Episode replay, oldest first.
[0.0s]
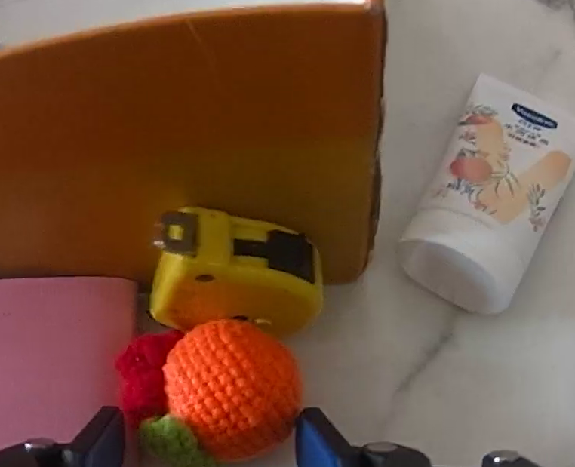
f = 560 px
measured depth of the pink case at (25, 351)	148 mm
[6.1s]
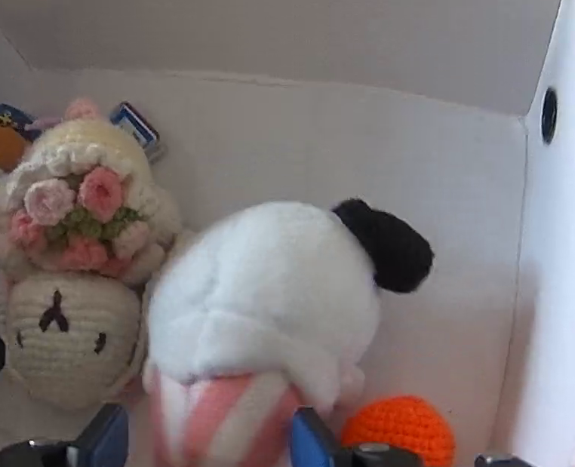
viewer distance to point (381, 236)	187 mm
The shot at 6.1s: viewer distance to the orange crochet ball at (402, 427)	178 mm
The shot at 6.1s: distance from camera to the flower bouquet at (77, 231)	201 mm
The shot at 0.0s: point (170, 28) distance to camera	104 mm
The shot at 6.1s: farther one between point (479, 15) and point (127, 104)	point (127, 104)
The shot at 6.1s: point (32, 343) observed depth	199 mm
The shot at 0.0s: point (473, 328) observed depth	188 mm
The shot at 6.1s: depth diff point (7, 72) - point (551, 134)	91 mm
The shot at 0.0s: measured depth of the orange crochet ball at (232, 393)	112 mm
